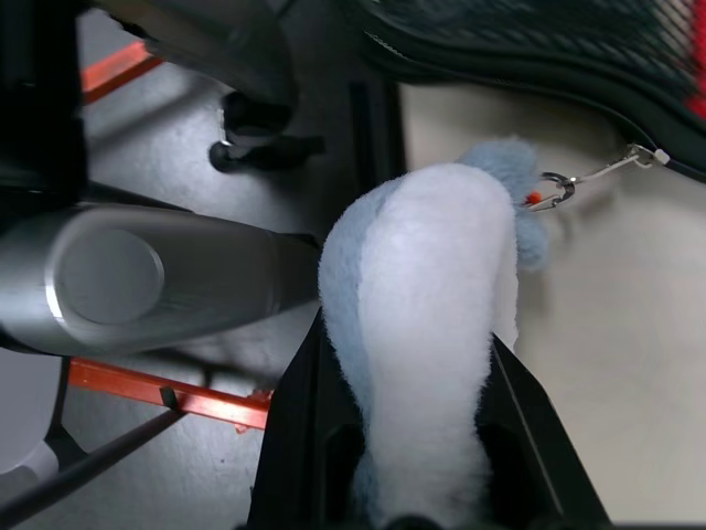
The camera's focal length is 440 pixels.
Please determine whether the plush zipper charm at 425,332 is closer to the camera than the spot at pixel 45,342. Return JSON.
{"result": true}
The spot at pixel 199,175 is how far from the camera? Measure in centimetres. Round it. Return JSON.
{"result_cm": 97}
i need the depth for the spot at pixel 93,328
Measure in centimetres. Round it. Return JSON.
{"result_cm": 22}
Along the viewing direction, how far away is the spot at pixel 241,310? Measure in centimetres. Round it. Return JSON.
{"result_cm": 33}
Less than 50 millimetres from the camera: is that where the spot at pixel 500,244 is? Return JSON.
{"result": false}
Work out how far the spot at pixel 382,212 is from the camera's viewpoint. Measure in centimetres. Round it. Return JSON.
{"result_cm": 7}
